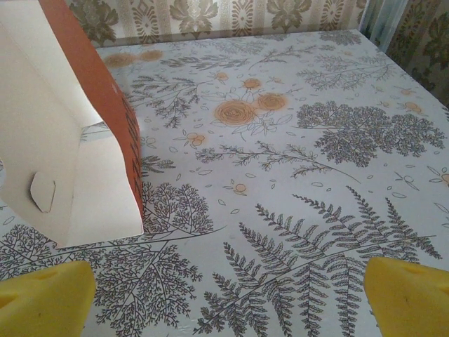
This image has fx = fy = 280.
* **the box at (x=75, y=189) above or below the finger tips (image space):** Above.
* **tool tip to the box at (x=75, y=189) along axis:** 11.4 cm.
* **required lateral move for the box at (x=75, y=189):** Left.
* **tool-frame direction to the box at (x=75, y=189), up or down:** Down.
